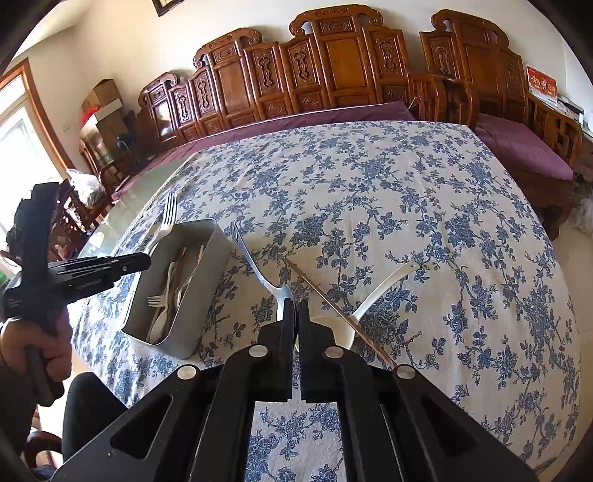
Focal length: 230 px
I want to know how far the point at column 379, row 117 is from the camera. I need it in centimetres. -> ~85.1 centimetres
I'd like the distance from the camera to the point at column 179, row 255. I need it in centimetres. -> ~37.9 centimetres
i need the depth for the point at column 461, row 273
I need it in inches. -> ~8.9 inches
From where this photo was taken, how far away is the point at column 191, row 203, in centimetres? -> ~50.0 centimetres
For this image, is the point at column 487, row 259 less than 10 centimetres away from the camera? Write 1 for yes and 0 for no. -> 0
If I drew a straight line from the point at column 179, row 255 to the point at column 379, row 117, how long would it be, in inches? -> ~38.2 inches
